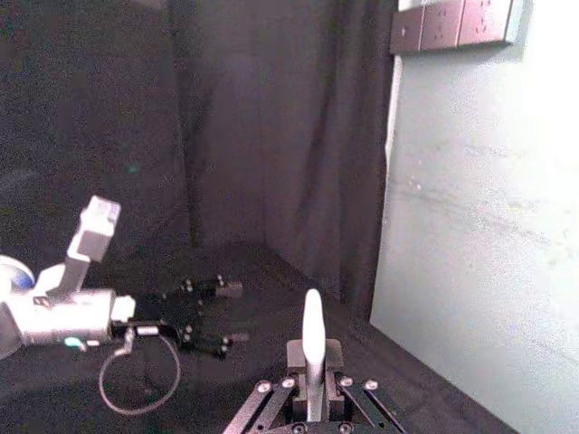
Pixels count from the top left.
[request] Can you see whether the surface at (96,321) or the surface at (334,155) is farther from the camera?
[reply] The surface at (334,155)
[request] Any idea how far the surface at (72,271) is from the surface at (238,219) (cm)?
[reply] 59.4 cm
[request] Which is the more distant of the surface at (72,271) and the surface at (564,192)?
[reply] The surface at (564,192)
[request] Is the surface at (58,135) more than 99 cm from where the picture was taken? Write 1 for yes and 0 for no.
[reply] 0
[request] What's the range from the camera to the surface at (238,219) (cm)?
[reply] 91.7 cm
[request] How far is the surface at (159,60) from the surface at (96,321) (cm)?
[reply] 56.1 cm
